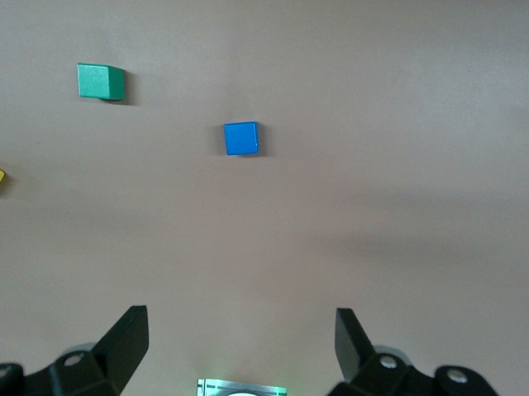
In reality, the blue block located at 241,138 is 5.1 centimeters wide.
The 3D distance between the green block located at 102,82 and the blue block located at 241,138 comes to 22.8 centimeters.
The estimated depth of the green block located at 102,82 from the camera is 48.3 centimeters.
